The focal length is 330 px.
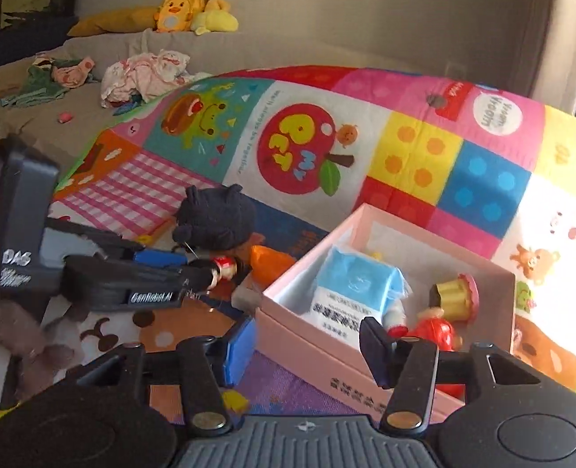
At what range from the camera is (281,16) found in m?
1.159

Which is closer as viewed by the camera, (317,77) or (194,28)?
(317,77)

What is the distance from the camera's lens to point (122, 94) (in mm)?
1035

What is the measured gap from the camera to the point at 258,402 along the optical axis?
23.5 cm

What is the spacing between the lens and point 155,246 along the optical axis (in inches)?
14.77

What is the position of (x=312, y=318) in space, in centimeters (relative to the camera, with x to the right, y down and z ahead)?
(1.9, 6.6, 25.4)

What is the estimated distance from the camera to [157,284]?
188 mm

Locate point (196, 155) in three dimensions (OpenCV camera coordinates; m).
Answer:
(-0.151, -0.129, 0.523)

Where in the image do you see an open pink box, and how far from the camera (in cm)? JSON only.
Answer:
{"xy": [302, 345], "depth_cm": 23.4}

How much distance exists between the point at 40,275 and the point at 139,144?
0.491 meters

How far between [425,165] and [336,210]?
0.134 metres

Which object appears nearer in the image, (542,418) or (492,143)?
(542,418)

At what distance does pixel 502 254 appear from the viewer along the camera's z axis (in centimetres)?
36.2

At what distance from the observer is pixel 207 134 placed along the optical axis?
51.6 cm

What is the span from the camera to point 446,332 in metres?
0.254

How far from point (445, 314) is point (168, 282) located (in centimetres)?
26.3

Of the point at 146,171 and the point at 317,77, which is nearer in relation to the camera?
the point at 317,77

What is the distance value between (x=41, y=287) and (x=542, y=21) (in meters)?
0.801
